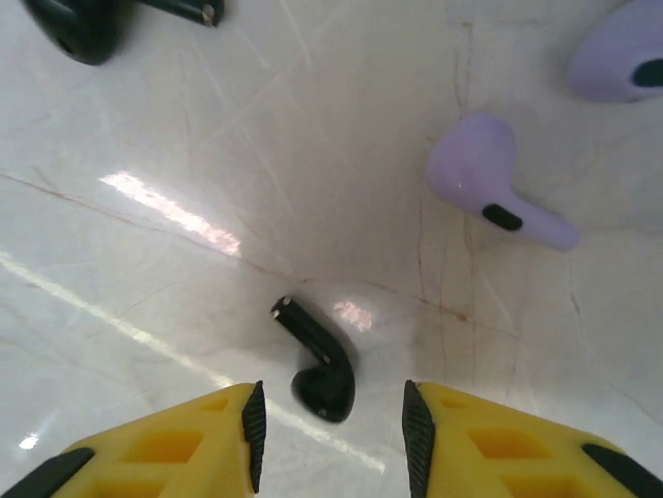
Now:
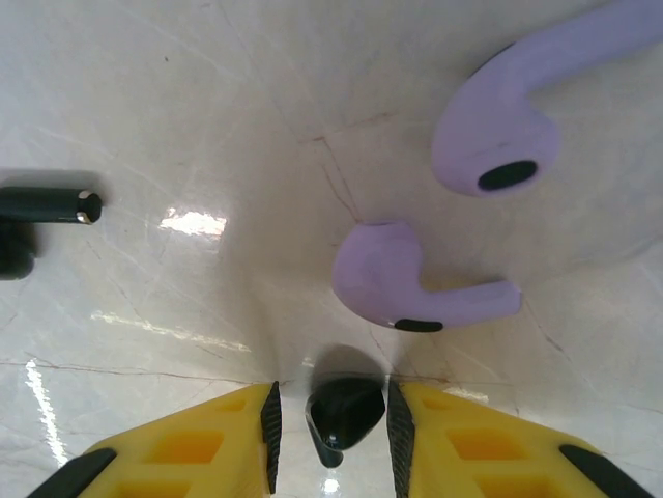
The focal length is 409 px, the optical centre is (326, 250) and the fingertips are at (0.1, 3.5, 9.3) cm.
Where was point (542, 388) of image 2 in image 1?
[545, 349]
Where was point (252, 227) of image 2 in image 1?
[360, 93]
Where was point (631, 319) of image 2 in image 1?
[647, 295]
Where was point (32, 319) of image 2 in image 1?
[64, 127]
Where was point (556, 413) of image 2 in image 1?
[548, 381]
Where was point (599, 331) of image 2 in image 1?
[618, 300]
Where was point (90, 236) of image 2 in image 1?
[187, 49]
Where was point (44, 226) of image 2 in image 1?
[146, 14]
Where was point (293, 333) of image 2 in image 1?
[343, 225]
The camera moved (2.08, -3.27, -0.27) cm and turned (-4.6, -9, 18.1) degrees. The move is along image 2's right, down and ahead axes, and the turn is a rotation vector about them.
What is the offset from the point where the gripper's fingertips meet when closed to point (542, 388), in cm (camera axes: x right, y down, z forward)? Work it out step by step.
In image 1: (545, 349)
Lens distortion: small
Without the rotation = (545, 349) rotated by (4.6, 9, -18.1) degrees = (650, 234)
Disparity in y = 234 - 388 = -154 px
Pixels from centre = 234 - 250 = -16 px
Depth = (focal length * move down - pixels from centre * move ahead) / disparity = (409 * (-3.27) - (-16) * (-0.27)) / (-154) = (-1337.43 - 4.32) / (-154) = -1341.75 / (-154) = 8.7 cm
Right of the camera = (x - centre x) * depth / focal length = (542 - 326) * 8.7 / 409 = 4.6 cm
Down from the camera = (y - centre y) * depth / focal length = (388 - 250) * 8.7 / 409 = 2.9 cm
Offset = (right, down, depth) - fingertips = (4.6, 2.9, 8.7) - (0.1, 3.5, 9.3) = (4.5, -0.6, -0.6) cm
Would the fingertips close on that exact spot? maybe
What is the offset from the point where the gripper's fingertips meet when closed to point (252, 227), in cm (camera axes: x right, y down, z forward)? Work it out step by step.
In image 1: (360, 93)
Lens distortion: small
Without the rotation = (360, 93) rotated by (4.6, 9, -18.1) degrees = (368, 38)
Disparity in y = 38 - 227 = -189 px
Pixels from centre = 38 - 250 = -212 px
Depth = (focal length * move down - pixels from centre * move ahead) / disparity = (409 * (-3.27) - (-212) * (-0.27)) / (-189) = (-1337.43 - 57.24) / (-189) = -1394.67 / (-189) = 7.4 cm
Right of the camera = (x - centre x) * depth / focal length = (252 - 326) * 7.4 / 409 = -1.3 cm
Down from the camera = (y - centre y) * depth / focal length = (227 - 250) * 7.4 / 409 = -0.4 cm
Offset = (right, down, depth) - fingertips = (-1.3, -0.4, 7.4) - (0.1, 3.5, 9.3) = (-1.4, -3.9, -1.9) cm
Would the fingertips close on that exact spot? no
